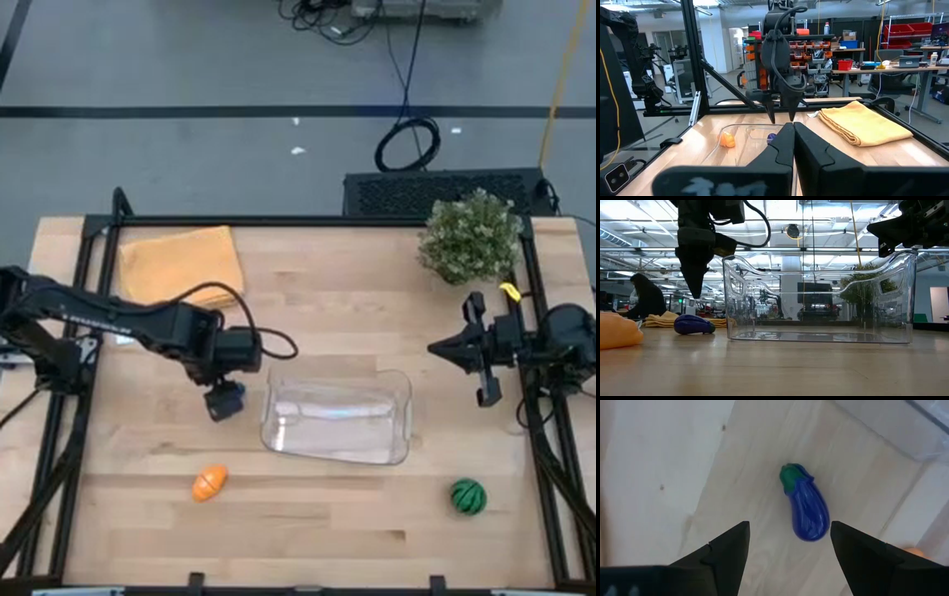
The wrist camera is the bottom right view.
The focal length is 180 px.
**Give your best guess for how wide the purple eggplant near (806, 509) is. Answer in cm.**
Edge to edge, the purple eggplant near (806, 509) spans 2.8 cm.

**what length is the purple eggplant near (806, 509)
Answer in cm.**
The longest measurement of the purple eggplant near (806, 509) is around 7.5 cm.

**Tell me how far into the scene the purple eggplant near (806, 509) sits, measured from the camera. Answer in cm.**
Measured from the camera, the purple eggplant near (806, 509) is 15.9 cm away.

